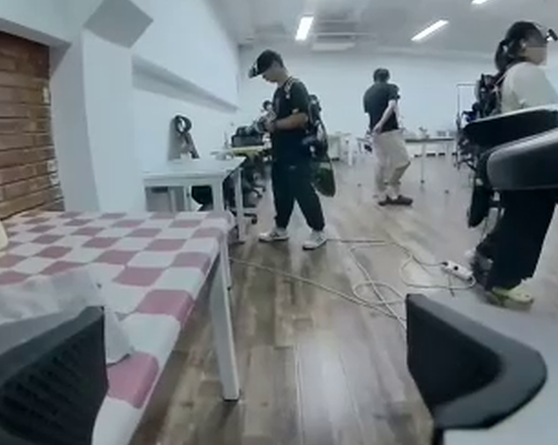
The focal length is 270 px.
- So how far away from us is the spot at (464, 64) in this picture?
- ~4.40 meters.
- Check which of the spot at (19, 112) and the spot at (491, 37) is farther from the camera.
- The spot at (491, 37).
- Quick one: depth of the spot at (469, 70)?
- ~4.40 meters.
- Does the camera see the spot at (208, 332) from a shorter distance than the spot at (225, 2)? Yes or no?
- Yes.
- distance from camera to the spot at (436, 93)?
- ~4.60 meters.
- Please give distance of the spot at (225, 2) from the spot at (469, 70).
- ~4.85 meters.
